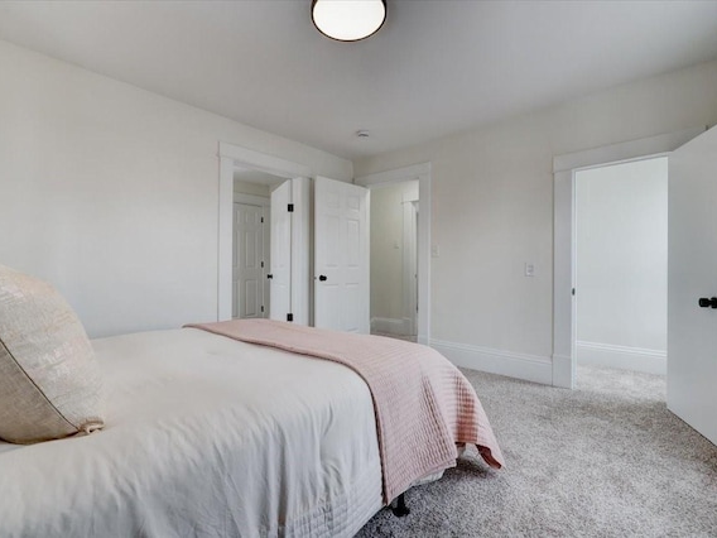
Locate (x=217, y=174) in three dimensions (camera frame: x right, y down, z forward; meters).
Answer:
(-1.33, -0.89, 3.25)

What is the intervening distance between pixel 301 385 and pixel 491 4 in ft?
7.09

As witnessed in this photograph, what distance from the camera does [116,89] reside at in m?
2.63

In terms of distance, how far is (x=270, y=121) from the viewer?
11.2 ft

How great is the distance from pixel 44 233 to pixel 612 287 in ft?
17.1

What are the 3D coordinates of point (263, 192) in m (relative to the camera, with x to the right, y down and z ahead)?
(-1.65, -1.31, 5.94)

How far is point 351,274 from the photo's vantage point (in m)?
4.45

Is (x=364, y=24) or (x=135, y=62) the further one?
(x=135, y=62)

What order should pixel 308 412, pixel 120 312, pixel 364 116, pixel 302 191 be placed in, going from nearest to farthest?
pixel 308 412 → pixel 120 312 → pixel 364 116 → pixel 302 191

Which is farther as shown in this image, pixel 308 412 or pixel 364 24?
pixel 364 24

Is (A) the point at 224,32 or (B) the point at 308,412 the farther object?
(A) the point at 224,32

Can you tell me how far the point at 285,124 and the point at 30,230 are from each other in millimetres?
2240

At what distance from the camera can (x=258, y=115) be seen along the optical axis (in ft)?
10.7

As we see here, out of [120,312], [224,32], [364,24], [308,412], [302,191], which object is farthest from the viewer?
[302,191]

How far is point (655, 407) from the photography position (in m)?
2.68

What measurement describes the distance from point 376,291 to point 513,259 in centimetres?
267

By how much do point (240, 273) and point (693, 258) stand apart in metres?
5.24

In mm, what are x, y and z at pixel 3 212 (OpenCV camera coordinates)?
(-2267, -359, 2154)

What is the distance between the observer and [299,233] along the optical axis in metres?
4.10

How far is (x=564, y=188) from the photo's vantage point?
122 inches

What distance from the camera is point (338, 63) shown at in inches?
96.0

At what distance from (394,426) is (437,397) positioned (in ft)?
0.90

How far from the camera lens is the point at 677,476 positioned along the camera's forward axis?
179cm
